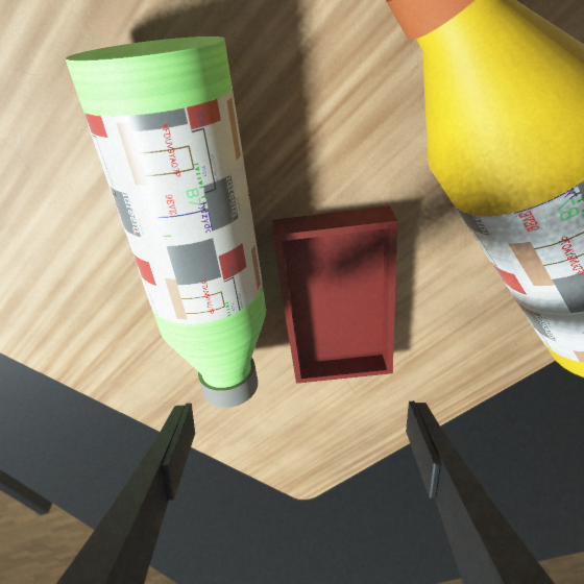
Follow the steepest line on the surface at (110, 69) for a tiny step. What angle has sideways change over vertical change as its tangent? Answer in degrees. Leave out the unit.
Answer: 77
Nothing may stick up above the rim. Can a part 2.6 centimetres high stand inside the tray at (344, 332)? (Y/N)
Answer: N
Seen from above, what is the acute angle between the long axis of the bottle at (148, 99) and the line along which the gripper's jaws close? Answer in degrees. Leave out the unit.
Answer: 86
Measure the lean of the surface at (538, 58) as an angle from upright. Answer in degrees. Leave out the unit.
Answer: 55
